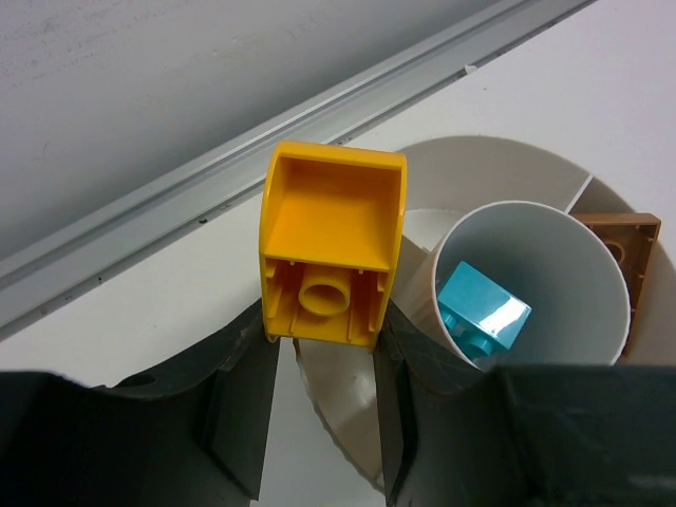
Prompt: Estimate the camera's range to the spot at pixel (340, 209). I need it in mm.
Response: 109 millimetres.

Prompt: Estimate the camera's range to the spot at pixel (612, 93). I need it in mm.
Response: Looks like 304 millimetres.

Prompt: Work out how far the spot at pixel (70, 168) is from the camera's viewpoint. I need it in mm.
Response: Somewhere near 255 millimetres.

Prompt: does the camera sit more than 290 millimetres from the spot at pixel (390, 307)
Response: nope

